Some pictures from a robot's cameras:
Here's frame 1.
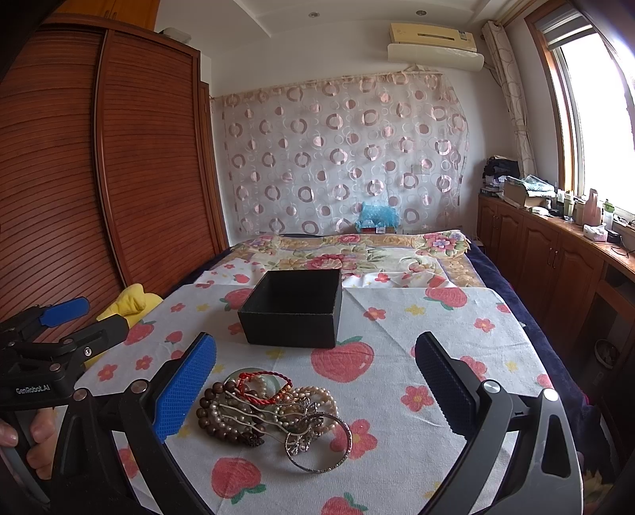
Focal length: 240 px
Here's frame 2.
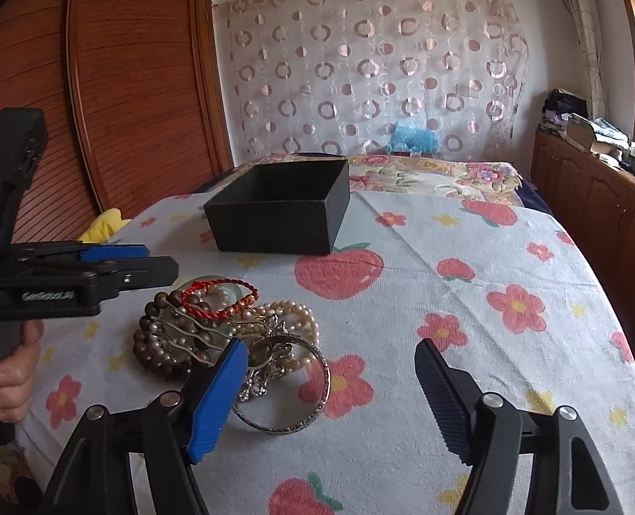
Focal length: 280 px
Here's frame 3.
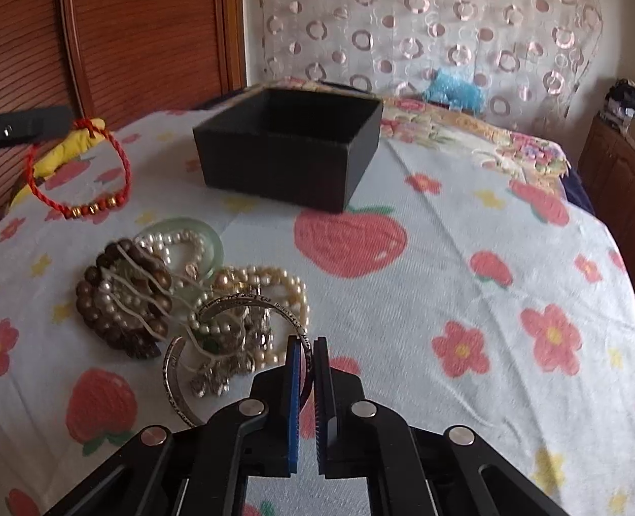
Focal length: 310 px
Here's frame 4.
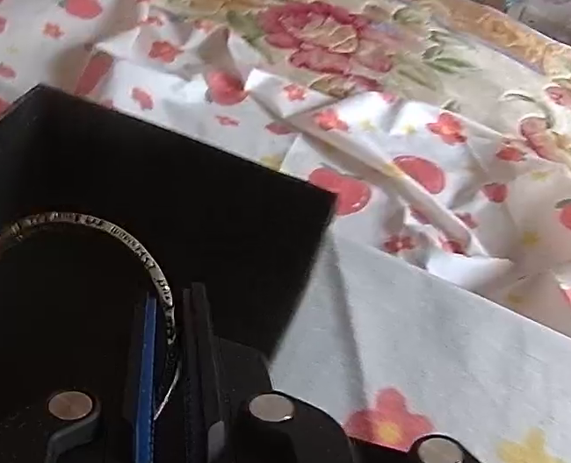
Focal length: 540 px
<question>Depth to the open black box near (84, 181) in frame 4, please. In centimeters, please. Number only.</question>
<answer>21</answer>
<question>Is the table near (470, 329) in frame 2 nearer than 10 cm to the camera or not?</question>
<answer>Nope.</answer>
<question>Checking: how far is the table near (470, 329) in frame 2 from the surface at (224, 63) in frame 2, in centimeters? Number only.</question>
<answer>254</answer>
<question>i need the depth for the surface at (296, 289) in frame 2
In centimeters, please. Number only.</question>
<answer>23</answer>
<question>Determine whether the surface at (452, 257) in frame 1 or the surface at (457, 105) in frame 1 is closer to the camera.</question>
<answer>surface at (452, 257) in frame 1</answer>
